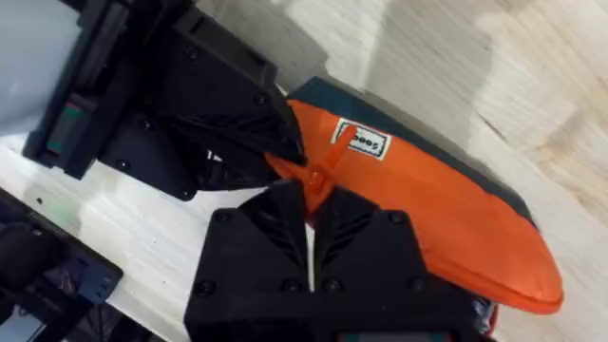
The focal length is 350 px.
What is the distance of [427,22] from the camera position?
23.4cm

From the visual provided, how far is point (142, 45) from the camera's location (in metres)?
0.142

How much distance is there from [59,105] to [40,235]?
0.320 metres

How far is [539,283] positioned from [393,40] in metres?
0.184

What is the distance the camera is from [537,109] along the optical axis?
0.802ft

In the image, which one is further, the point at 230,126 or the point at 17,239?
the point at 17,239

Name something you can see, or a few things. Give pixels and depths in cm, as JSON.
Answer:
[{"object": "white label", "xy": [360, 142], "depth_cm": 22.7}]

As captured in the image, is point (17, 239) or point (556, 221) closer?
point (556, 221)

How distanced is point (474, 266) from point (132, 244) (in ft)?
1.119

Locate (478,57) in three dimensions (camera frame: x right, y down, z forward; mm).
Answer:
(116, -74, 237)

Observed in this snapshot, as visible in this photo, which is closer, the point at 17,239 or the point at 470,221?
the point at 470,221

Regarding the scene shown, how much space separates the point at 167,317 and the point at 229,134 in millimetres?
345

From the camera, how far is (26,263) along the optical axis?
14.36 inches

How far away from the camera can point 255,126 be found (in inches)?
7.12

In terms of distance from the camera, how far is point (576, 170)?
0.846 ft

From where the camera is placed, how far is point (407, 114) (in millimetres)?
263

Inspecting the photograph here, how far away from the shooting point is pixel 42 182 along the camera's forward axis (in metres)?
0.367

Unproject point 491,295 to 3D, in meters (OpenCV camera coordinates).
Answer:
(0.111, 0.079, 0.211)
